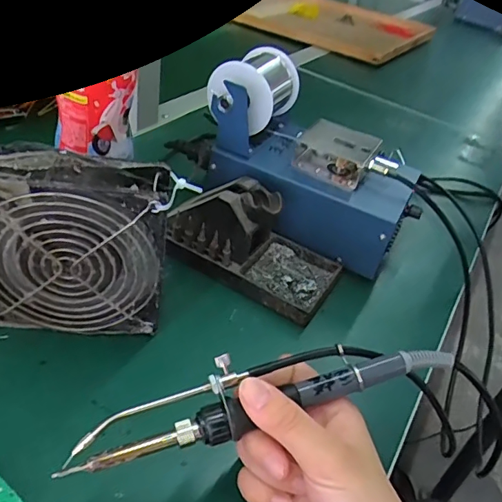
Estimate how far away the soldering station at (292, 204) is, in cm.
45.0
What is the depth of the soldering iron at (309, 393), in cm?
25.9
